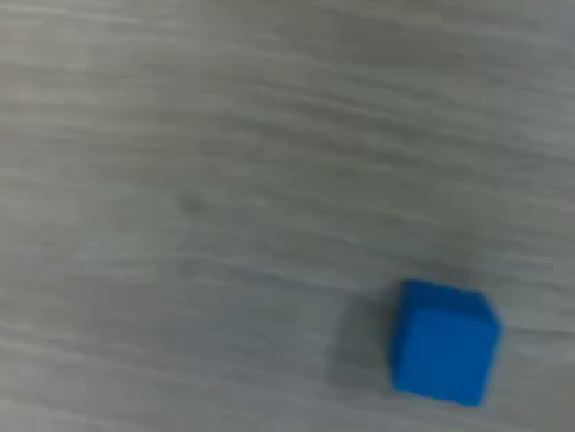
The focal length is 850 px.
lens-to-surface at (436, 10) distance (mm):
240
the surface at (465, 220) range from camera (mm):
256
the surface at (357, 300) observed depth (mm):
263
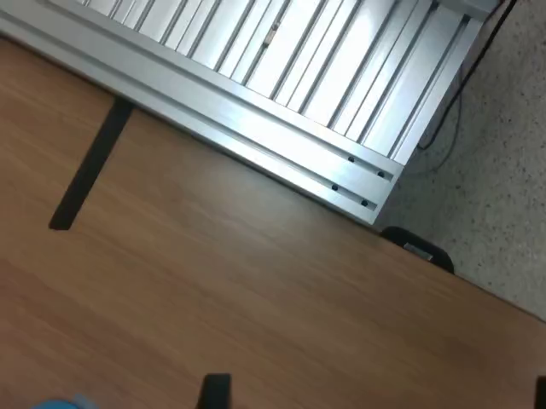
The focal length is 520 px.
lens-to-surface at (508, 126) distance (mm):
1233
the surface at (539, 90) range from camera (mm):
1227
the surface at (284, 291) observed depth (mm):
522
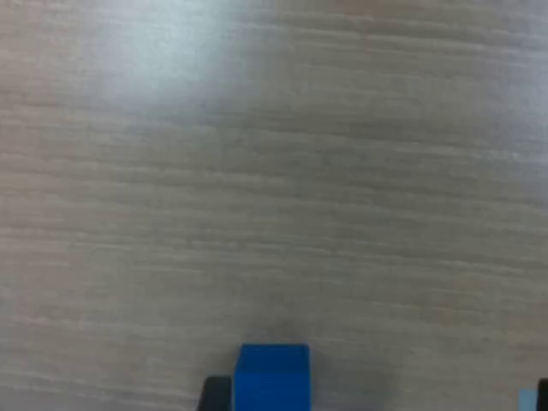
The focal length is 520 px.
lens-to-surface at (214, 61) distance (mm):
188
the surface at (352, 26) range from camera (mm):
186
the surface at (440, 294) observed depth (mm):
195
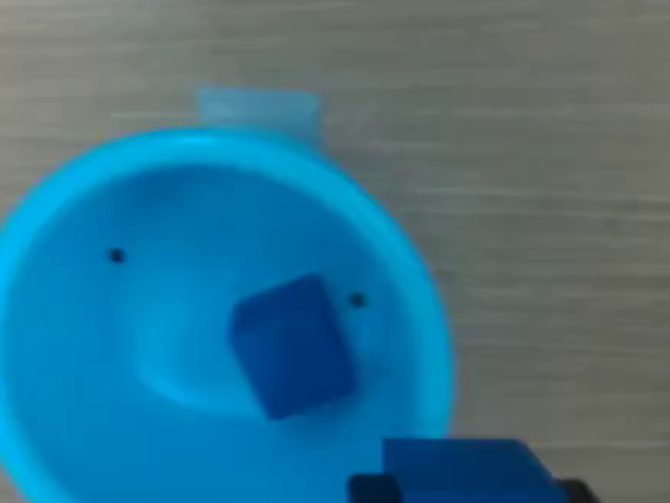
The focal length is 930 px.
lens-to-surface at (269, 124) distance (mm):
252
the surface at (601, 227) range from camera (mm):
261
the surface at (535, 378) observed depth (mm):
272
